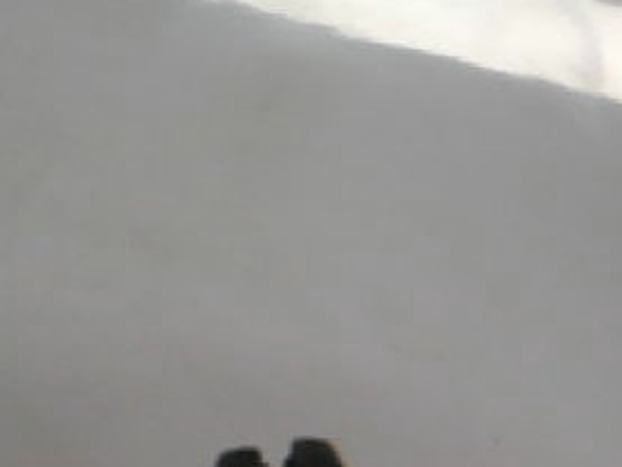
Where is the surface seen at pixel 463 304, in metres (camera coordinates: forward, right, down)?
(0.204, 0.028, 0.013)

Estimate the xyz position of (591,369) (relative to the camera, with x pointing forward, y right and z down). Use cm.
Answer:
(20.2, 5.1, 2.5)

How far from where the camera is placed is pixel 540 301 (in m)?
0.20

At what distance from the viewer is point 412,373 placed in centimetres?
20.2

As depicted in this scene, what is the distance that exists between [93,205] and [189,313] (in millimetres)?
27

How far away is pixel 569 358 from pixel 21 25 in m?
0.12

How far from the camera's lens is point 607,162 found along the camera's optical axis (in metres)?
0.21

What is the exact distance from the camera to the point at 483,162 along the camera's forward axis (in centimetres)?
20.9

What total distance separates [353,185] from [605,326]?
0.05 meters

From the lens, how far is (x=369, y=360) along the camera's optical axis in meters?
0.20

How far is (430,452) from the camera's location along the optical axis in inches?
7.83

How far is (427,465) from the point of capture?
199 millimetres

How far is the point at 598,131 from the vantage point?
0.21 metres

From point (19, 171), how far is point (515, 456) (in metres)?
0.10

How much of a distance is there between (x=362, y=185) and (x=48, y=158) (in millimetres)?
60

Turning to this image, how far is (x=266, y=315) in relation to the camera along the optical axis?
0.666 ft

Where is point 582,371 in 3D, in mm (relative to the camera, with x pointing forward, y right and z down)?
(202, 49, 25)
